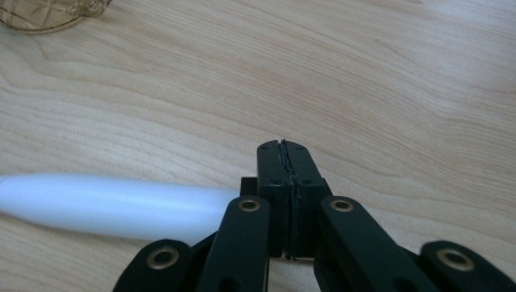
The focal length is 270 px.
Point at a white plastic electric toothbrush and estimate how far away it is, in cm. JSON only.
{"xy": [101, 205], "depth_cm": 11.4}
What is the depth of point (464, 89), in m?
0.165
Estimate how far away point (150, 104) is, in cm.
15.3
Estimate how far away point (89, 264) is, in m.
0.114
